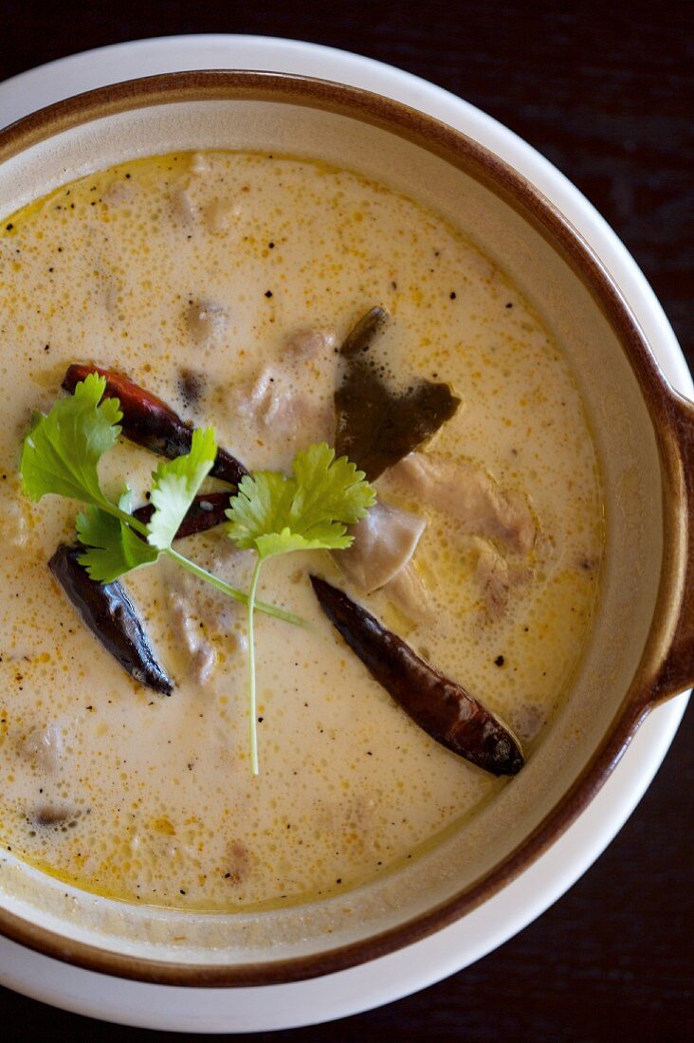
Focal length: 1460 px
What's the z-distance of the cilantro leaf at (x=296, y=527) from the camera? 29.2cm.
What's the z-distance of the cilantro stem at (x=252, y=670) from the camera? 29.2cm.
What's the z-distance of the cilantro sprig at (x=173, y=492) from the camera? 28.5cm.
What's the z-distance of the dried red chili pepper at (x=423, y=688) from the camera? 30.2cm.
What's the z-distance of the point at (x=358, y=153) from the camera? 30.6cm.
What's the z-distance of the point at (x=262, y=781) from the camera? 30.6cm.
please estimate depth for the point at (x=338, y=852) 30.7cm.
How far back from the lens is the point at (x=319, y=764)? 30.6cm.
